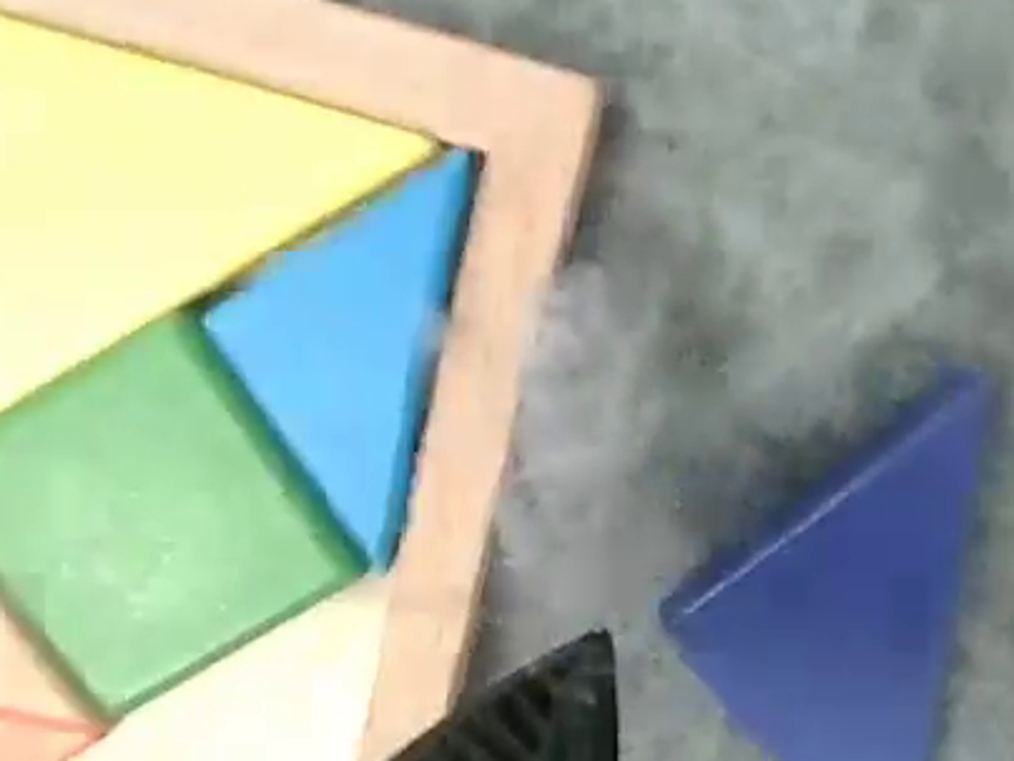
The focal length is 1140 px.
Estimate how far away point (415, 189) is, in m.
0.12
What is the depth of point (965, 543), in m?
0.13
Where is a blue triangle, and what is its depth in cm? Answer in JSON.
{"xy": [327, 335], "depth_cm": 12.5}
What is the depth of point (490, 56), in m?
0.12
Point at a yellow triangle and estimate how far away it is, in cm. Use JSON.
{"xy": [81, 184], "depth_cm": 11.9}
